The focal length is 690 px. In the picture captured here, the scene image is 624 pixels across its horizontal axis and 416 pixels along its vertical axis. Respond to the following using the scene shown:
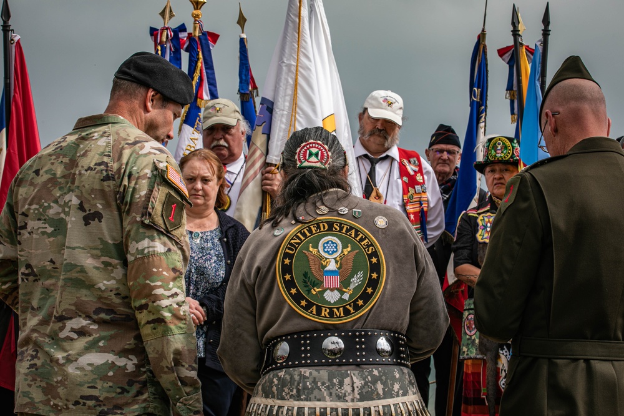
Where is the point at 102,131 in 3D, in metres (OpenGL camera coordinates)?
(-0.92, 0.34, -3.05)

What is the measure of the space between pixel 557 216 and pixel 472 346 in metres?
2.62

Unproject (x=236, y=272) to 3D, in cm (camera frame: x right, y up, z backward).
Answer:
(-35, -30, -321)

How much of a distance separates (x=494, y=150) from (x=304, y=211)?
308 cm

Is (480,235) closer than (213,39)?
Yes

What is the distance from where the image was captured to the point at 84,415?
8.91 feet

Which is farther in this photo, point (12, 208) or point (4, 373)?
point (4, 373)

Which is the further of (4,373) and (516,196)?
(4,373)

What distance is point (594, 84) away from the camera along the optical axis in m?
3.21

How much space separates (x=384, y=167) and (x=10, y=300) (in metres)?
3.66

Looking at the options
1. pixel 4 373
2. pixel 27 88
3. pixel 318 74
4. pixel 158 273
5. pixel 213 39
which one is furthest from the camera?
pixel 213 39

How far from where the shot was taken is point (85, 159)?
9.74 ft

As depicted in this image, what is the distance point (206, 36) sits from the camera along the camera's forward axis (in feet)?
25.5

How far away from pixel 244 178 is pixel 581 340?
3105 mm

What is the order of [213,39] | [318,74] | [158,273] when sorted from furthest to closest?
[213,39]
[318,74]
[158,273]

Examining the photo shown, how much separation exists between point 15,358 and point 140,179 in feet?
8.64

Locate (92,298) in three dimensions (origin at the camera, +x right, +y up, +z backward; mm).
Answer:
(-893, -367, -2816)

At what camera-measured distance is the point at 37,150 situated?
6.49 meters

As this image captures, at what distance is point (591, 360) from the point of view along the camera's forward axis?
2.79 m

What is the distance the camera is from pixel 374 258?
304cm

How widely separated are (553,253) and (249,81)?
5032 mm

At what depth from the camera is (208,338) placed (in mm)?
4410

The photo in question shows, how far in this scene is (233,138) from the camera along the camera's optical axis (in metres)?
6.12
